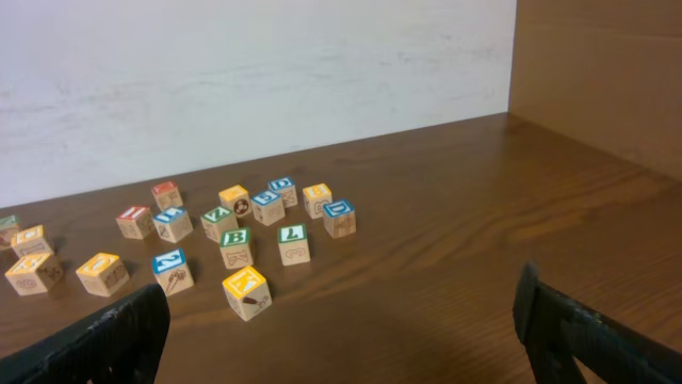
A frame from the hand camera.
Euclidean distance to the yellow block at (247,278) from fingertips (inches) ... 9
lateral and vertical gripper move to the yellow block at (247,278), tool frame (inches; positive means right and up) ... [-3, -5]
